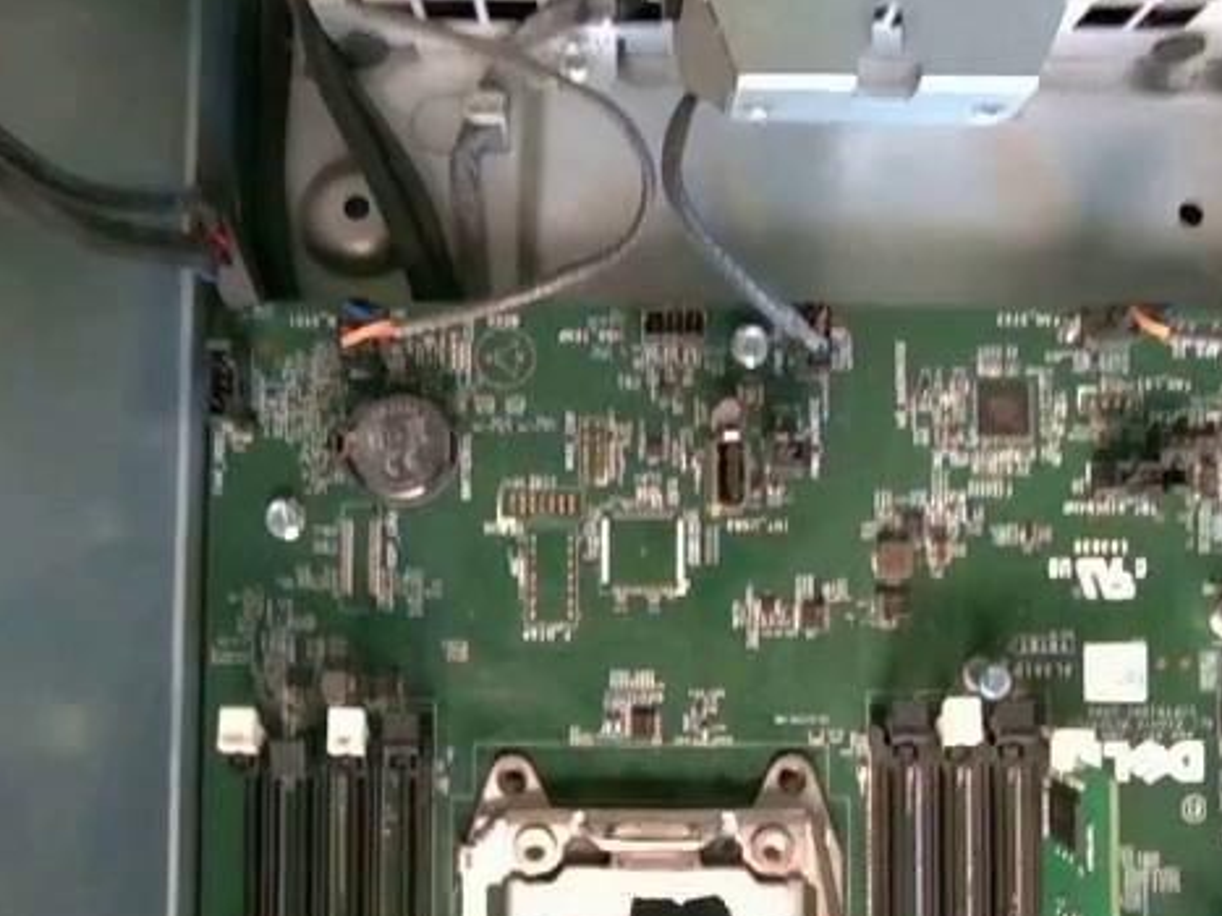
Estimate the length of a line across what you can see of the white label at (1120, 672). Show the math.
Actual size ≈ 1.3 cm
Opposite edges: (1082, 672), (1147, 672)
Apparent size = 1147 - 1082 = 65 px
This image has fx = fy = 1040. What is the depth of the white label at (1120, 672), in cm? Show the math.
Depth = focal length * actual size / apparent size = 1040 * 1.3 / 65 = 20.8 cm
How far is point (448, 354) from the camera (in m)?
0.21
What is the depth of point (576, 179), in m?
0.23
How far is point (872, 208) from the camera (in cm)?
22.8
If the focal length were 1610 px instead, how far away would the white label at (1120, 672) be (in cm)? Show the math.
Depth = focal length * actual size / apparent size = 1610 * 1.3 / 65 = 32.2 cm
